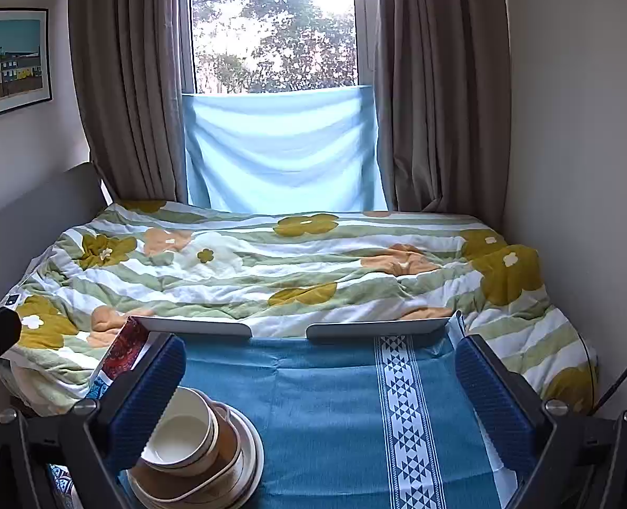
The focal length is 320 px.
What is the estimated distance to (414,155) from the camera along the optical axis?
137.8 cm

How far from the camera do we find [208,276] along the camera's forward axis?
109.2 cm

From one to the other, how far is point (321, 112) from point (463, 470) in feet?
5.008

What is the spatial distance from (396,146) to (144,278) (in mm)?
1231

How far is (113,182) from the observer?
4.865 ft

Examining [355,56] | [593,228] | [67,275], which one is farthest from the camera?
[355,56]

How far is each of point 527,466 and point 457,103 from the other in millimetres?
1478

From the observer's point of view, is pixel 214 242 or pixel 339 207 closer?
pixel 214 242

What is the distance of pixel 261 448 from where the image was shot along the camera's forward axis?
35.6cm

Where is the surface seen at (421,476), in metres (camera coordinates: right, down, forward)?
(0.138, 0.288, 0.330)

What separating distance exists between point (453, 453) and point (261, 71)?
164.5cm

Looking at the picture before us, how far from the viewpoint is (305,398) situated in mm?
465

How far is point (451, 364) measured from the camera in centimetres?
48.5

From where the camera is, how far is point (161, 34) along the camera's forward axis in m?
1.114

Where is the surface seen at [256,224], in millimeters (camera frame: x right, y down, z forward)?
(-247, -128, 1387)

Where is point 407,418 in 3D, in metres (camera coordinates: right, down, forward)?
(0.136, 0.241, 0.416)

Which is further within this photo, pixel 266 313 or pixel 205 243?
pixel 205 243

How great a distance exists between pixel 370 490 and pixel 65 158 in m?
1.785

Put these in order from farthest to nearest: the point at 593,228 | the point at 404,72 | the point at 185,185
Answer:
the point at 185,185, the point at 404,72, the point at 593,228

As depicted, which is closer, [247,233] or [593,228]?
[593,228]

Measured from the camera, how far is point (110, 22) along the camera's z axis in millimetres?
1018

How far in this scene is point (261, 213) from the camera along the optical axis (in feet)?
5.567

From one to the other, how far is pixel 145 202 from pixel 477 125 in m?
1.674
